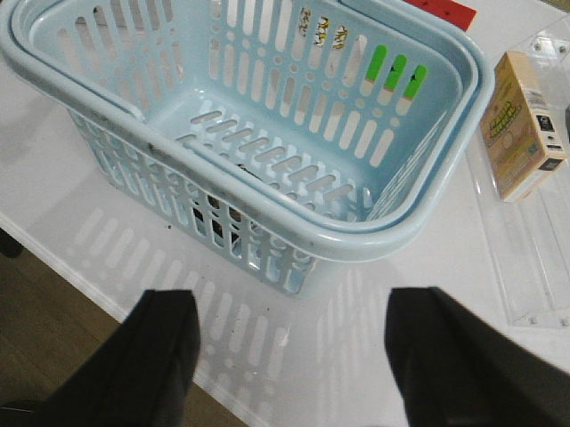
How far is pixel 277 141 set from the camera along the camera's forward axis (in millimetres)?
494

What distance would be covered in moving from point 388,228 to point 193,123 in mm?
317

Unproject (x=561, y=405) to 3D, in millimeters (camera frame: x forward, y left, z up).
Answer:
(66, -42, -30)

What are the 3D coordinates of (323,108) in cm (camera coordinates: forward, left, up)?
(45.9, -4.3, 10.0)

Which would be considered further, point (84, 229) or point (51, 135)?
point (51, 135)

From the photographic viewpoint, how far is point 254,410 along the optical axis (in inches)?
13.91

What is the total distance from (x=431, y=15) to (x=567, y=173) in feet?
1.031

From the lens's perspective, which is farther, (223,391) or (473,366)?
(223,391)

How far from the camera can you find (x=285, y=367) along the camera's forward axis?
0.374 metres

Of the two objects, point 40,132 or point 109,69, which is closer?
point 109,69

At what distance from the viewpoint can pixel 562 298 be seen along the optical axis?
0.443 meters

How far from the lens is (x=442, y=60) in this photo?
1.144 ft

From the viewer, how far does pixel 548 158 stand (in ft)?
1.392

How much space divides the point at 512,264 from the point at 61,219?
45.1 centimetres

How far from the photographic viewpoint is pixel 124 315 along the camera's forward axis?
0.379 m

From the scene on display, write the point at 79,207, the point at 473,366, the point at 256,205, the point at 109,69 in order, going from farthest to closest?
the point at 79,207 > the point at 109,69 > the point at 256,205 > the point at 473,366

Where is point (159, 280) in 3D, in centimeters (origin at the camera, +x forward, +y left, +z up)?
(39.9, 11.1, -7.0)

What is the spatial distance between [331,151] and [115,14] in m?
0.246

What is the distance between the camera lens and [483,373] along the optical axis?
7.9cm

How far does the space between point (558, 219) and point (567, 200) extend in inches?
1.31

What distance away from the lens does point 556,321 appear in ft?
1.405

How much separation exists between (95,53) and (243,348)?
0.913 ft

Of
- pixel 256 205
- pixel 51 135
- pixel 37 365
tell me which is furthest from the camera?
pixel 37 365
